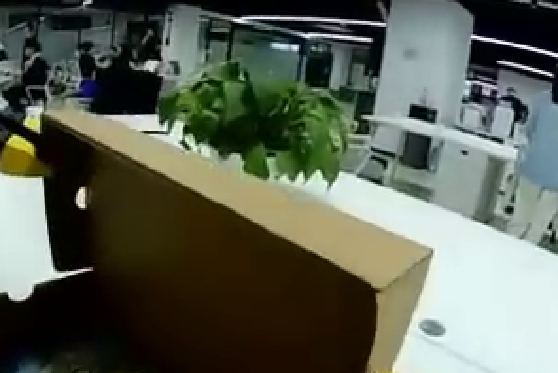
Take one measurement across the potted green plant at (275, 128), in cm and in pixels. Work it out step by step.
Physical size ≈ 34.8 cm
Endpoints: (168, 95), (345, 150)
Apparent size = sqrt((345 - 168)^2 + (150 - 95)^2) = 185 px
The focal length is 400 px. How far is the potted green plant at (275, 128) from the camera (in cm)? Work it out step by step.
Depth = focal length * physical size / apparent size = 400 * 34.8 / 185 = 75.2 cm
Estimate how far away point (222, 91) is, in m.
0.704
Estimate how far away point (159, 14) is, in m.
5.894
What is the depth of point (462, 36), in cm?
492.6
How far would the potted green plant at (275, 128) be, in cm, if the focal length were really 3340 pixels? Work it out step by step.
Depth = focal length * physical size / apparent size = 3340 * 34.8 / 185 = 628.3 cm
